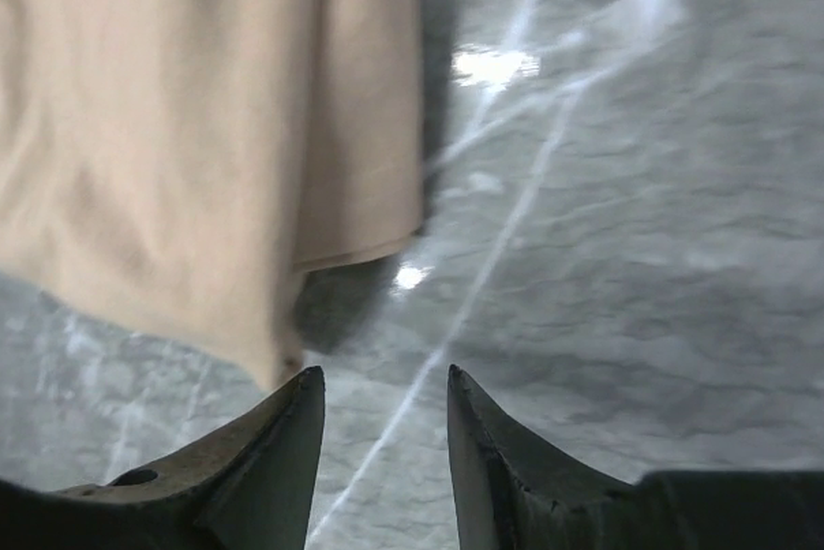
Taken left-right from the claw, the tan cloth at (171, 152) is located 5.3 centimetres left.
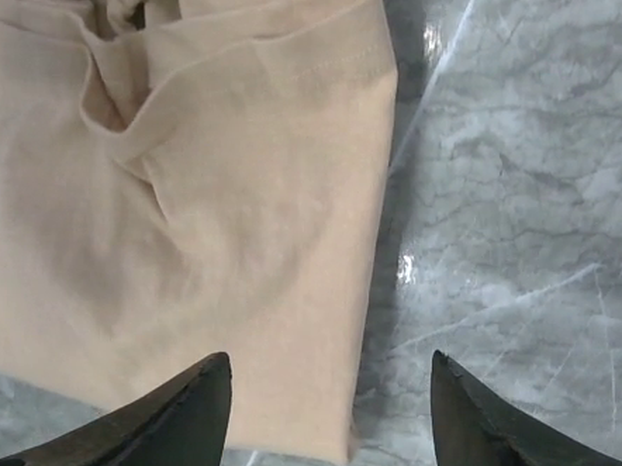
Taken left-right from the claw, the tan cloth at (154, 199) is located 7.8 centimetres left.
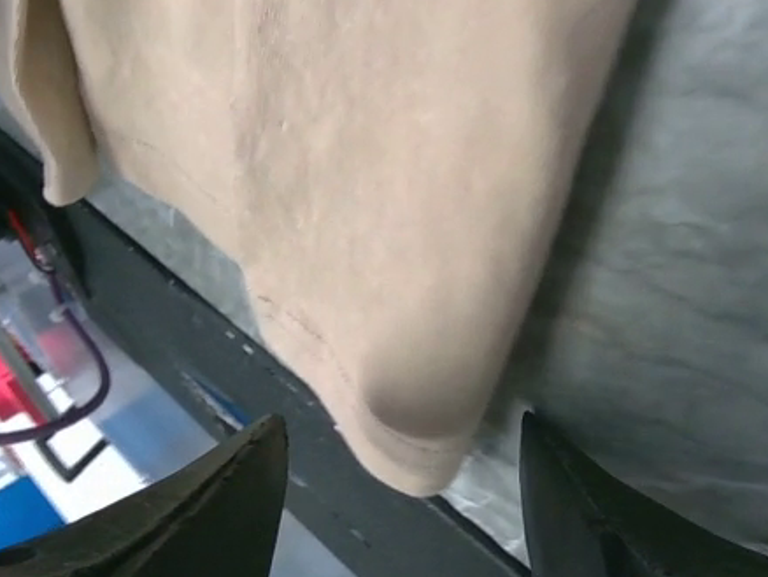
Taken left-right from the claw, the tan cloth at (360, 104) is located 0.6 centimetres left.
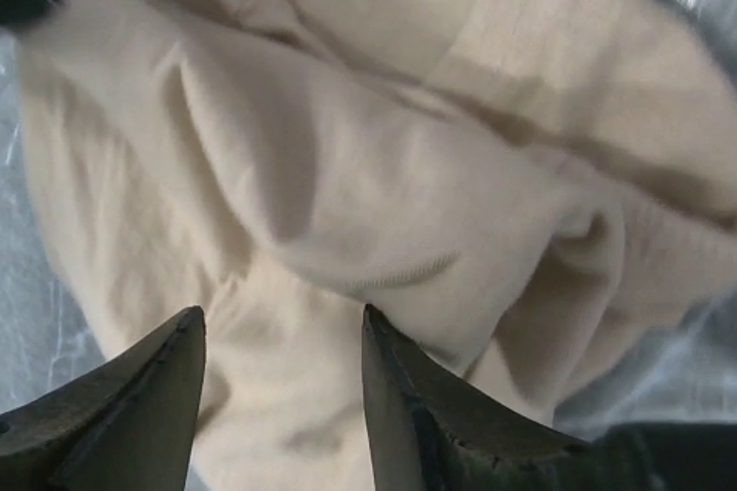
Taken left-right from the claw, the tan cloth at (254, 146) is located 0.7 centimetres left.
